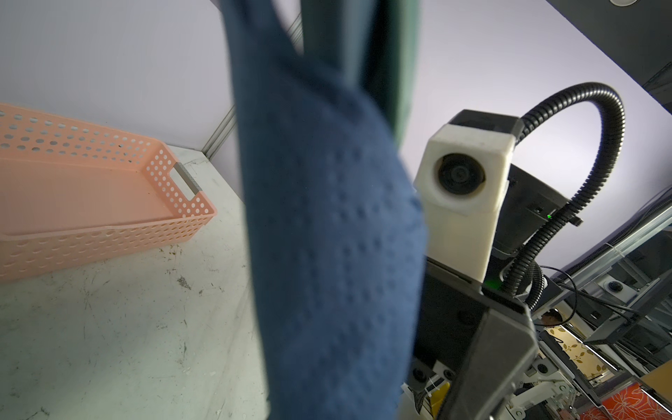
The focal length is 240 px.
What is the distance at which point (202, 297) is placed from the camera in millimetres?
425

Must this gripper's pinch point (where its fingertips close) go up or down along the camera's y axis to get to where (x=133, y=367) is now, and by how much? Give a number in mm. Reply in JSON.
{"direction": "down", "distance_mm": 134}

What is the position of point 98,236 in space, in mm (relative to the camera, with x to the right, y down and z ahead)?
(-289, 35, 296)

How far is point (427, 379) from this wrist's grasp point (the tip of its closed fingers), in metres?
0.084

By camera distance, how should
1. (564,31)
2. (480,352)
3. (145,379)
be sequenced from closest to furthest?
(480,352), (145,379), (564,31)

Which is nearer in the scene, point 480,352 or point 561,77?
point 480,352

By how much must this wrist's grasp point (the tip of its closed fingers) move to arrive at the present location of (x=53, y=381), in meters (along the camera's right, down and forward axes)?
(-0.276, 0.113, 0.142)

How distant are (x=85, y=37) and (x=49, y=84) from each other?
103 mm

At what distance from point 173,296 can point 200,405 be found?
0.156 meters

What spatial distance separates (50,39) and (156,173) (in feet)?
0.789

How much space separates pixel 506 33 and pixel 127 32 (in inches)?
34.21

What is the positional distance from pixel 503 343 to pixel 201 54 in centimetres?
74.7

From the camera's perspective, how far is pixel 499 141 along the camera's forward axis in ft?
0.322

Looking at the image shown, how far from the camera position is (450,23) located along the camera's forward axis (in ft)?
2.110

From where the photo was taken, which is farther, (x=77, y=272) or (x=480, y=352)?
(x=77, y=272)

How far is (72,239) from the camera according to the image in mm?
272

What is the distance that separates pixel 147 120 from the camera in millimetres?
606

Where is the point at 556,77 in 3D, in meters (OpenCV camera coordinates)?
(0.574, -0.304, 0.595)

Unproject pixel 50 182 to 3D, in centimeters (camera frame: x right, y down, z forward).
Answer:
(-42.9, -3.5, 36.2)

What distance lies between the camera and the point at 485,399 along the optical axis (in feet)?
0.279

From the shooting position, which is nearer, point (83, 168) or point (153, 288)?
point (153, 288)

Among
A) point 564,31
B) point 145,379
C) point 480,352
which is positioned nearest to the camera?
point 480,352

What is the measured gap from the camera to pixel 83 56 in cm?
42.7

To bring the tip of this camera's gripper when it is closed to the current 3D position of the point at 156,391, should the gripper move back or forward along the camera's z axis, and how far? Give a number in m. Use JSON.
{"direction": "forward", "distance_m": 0.197}

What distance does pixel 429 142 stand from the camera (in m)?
0.112

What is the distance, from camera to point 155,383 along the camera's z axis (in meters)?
0.294

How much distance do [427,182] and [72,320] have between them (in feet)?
1.340
